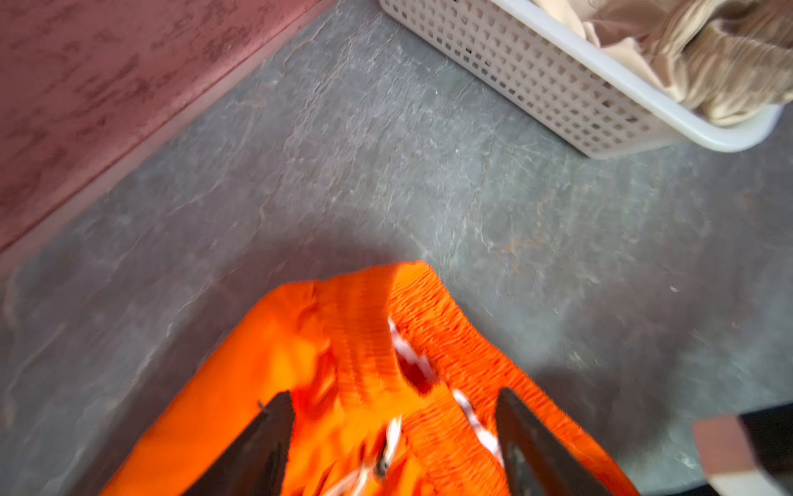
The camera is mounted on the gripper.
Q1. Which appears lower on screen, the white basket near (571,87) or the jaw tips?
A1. In the picture, the jaw tips appear lower than the white basket near (571,87).

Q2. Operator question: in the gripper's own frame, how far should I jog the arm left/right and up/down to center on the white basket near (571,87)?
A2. Go 14 cm right and 9 cm up.

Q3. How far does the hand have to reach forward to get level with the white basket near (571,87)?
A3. 18 cm.

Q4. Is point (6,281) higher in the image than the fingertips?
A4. Yes.

